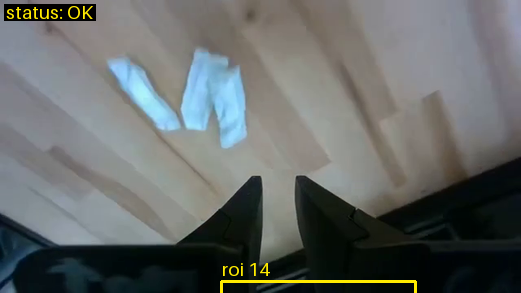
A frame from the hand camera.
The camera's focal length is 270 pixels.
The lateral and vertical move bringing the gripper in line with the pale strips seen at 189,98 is 0.06 m to the left and 0.02 m up.
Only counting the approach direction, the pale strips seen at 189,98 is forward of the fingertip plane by 0.08 m.
